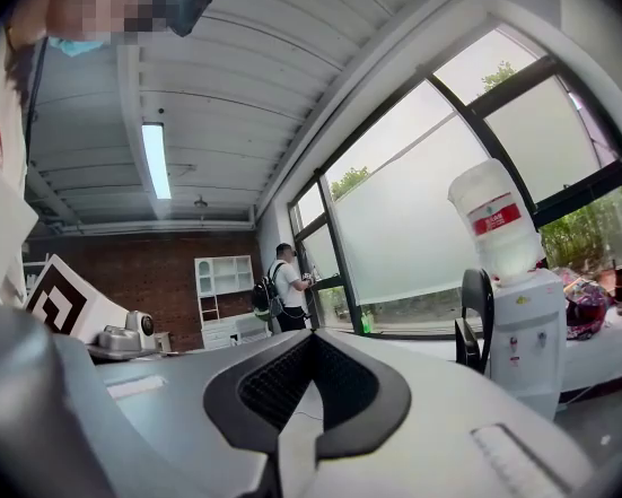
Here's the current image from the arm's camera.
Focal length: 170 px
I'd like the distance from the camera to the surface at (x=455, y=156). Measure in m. approximately 0.90 meters
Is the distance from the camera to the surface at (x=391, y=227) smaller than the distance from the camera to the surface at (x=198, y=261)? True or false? true
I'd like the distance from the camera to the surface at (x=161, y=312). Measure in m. approximately 2.19 meters
